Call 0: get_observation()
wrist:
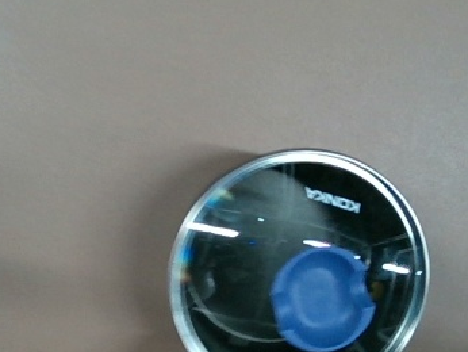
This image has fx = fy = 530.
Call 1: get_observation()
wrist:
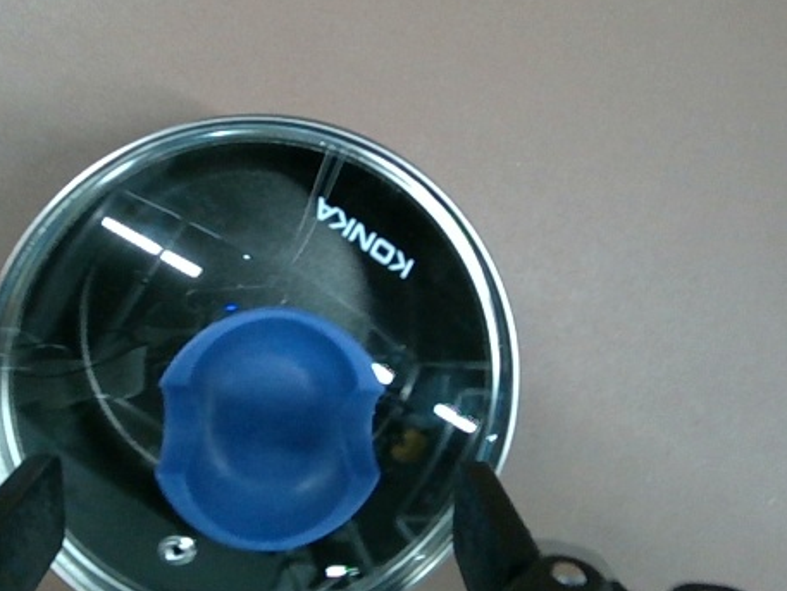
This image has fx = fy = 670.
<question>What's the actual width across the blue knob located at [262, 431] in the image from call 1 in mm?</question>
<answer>Approx. 52 mm</answer>
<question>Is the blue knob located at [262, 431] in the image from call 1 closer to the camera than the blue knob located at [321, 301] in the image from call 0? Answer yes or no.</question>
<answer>Yes</answer>
